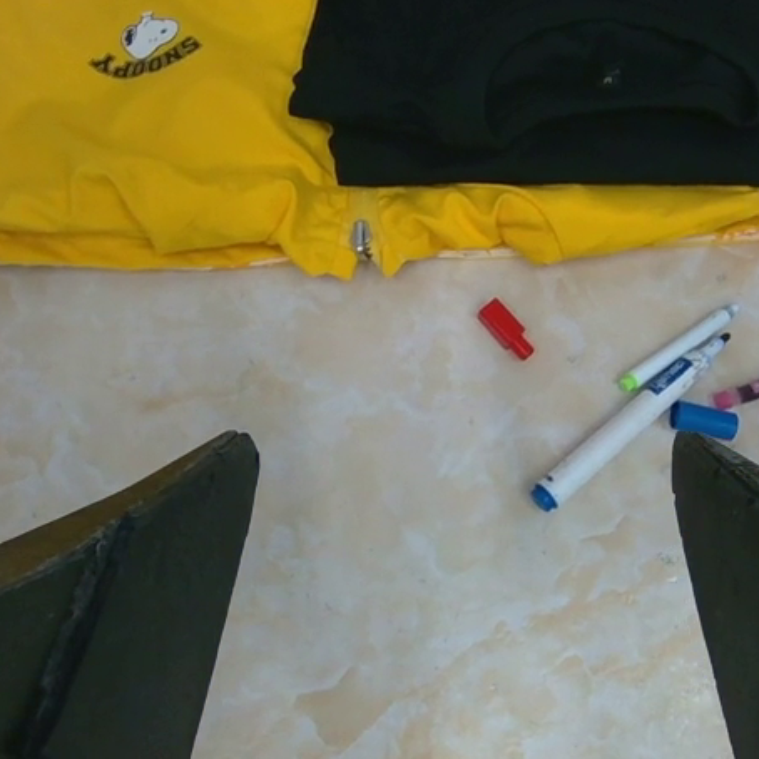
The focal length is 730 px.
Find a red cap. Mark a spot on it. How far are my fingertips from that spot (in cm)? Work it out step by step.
Where the fingertips would meet: pixel (461, 452), depth ≈ 14.9 cm
Red cap: pixel (505, 328), depth ≈ 36.9 cm
Forward = object depth - fingertip depth = 36.9 - 14.9 = 22.0 cm
Right of the fingertips ≈ 2.3 cm
Down from the fingertips ≈ -3.4 cm
Distance = sqrt(forward^2 + right^2 + down^2) = sqrt(22.0^2 + 2.3^2 + (-3.4)^2) = 22.4 cm
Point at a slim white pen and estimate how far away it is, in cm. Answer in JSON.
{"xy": [560, 483], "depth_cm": 34.5}
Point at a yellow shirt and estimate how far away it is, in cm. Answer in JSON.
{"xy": [87, 141], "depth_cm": 35.9}
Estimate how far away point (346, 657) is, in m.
0.33
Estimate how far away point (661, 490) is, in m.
0.36
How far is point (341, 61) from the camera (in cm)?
37.4
